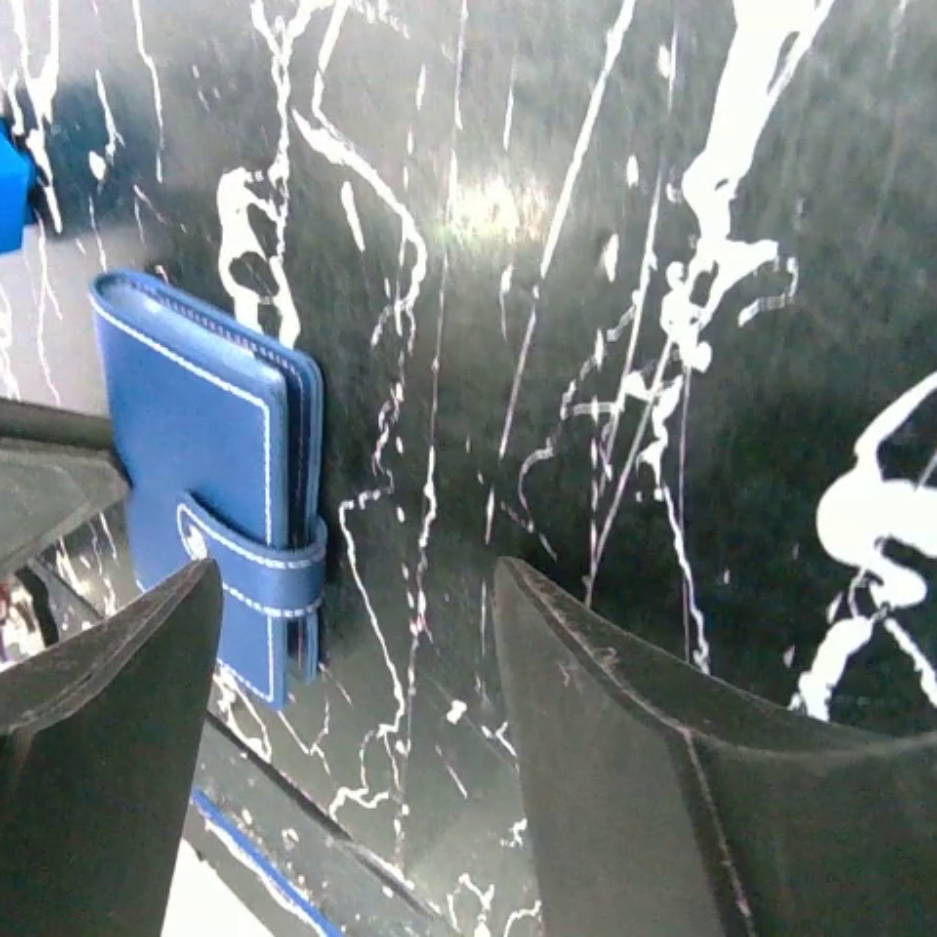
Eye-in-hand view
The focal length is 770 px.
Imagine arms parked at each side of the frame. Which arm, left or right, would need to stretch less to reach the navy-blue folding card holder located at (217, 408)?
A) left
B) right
A
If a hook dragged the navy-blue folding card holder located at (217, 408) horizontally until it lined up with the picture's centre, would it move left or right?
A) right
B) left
A
